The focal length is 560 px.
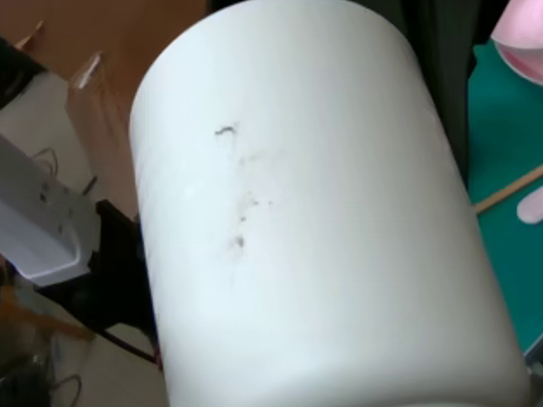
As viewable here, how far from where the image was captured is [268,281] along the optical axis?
8.4cm

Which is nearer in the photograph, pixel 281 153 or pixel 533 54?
pixel 281 153

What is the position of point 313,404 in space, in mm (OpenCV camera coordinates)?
(6, 27, 75)

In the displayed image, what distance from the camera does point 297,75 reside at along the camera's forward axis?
105 millimetres

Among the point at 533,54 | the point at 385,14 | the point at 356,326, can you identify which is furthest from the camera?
the point at 533,54

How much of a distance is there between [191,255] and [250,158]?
0.062 feet

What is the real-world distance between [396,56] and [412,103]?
1.3 centimetres

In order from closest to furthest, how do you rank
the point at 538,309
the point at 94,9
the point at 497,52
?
the point at 538,309 < the point at 497,52 < the point at 94,9

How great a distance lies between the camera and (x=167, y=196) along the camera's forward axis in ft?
0.341

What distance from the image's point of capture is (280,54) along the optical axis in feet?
0.354

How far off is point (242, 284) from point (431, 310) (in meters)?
0.028

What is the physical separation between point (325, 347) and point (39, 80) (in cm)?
323.6

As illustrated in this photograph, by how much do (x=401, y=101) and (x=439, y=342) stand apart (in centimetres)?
5.1

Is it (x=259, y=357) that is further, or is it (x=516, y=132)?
(x=516, y=132)

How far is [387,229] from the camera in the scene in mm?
87

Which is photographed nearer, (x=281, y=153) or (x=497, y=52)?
(x=281, y=153)

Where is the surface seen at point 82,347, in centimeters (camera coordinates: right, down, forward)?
(-61.4, 46.9, 189.7)

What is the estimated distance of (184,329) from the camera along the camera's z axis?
9.2cm

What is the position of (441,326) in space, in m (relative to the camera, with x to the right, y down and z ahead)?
(0.024, 0.017, 0.079)

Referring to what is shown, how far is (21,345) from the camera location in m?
2.098

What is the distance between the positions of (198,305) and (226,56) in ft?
0.161

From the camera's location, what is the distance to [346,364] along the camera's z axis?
0.247ft

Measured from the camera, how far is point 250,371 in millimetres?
80
